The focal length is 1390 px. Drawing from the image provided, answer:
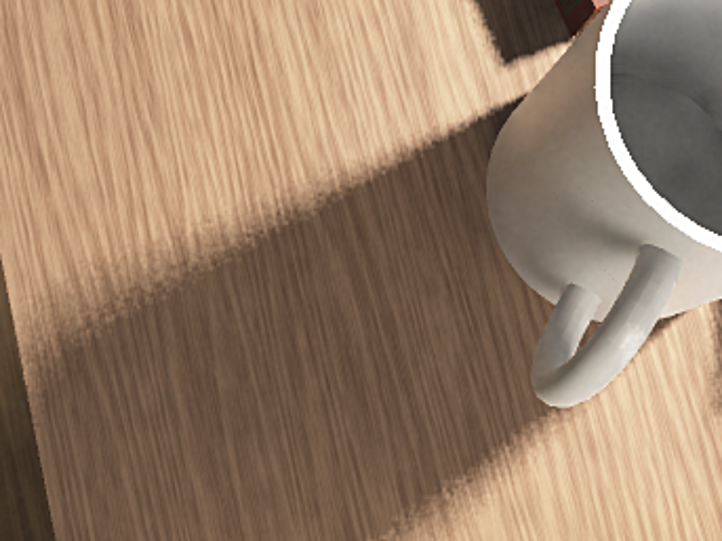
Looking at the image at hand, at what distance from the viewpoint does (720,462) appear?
0.418m

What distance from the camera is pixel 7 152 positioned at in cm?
40.6

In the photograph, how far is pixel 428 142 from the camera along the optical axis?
42.2 cm

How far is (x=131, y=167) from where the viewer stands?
410 mm
